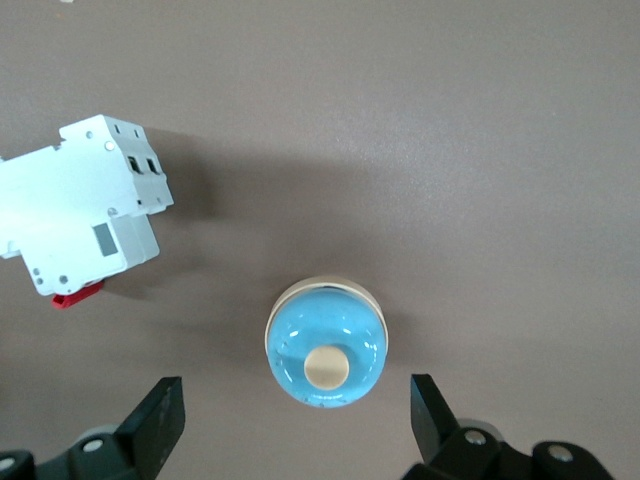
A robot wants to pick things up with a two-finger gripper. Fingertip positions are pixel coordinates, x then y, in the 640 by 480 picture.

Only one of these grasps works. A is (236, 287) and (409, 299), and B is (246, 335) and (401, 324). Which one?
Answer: B

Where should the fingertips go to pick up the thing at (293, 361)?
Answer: [[244, 332], [404, 334]]

